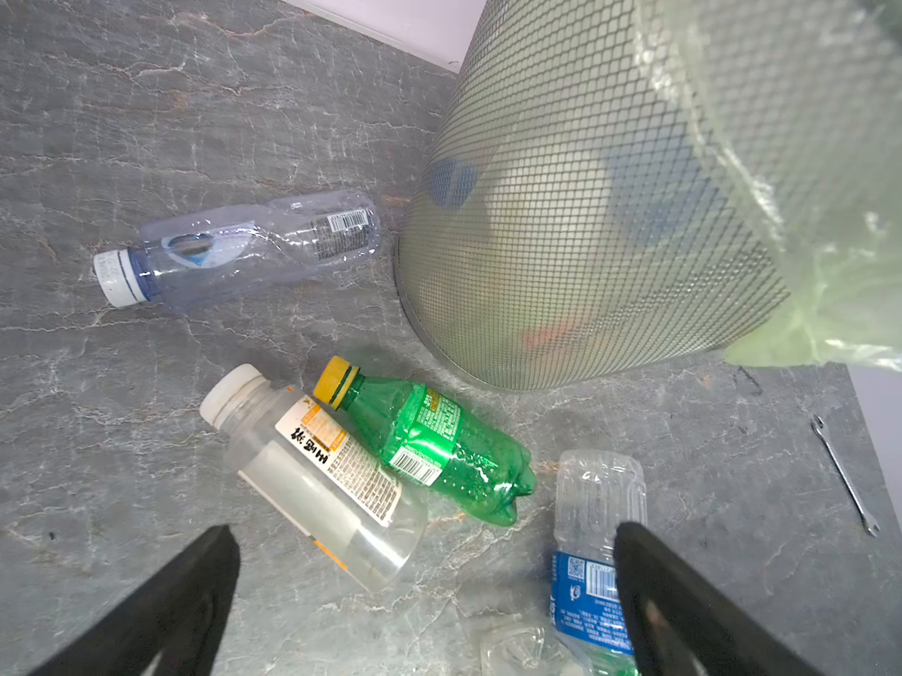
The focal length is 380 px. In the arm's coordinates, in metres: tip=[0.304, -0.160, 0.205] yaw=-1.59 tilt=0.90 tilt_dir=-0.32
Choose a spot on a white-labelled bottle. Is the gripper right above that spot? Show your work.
White-labelled bottle: at (326, 479)
Spot straight below the gripper: (326, 521)
Gap right in the image ≈ -0.002 m
Gap up in the image ≈ 0.021 m
Image right, in the arm's axes = (cos(yaw), sin(yaw)) = (cos(-1.59), sin(-1.59)) = (-0.019, -1.000)
Image up, in the arm's axes = (-sin(yaw), cos(yaw)) = (1.000, -0.019)
Move = gap right × image right + gap up × image up = -0.002 × (-0.019, -1.000) + 0.021 × (1.000, -0.019) = (0.021, 0.002) m
Target = tip + move = (0.304, -0.160) + (0.021, 0.002) = (0.325, -0.158) m
Length of the move = √(0.021² + 0.002²) = 0.021 m
Lined up (within 0.02 m)? 0.021 ≥ 0.02, so no
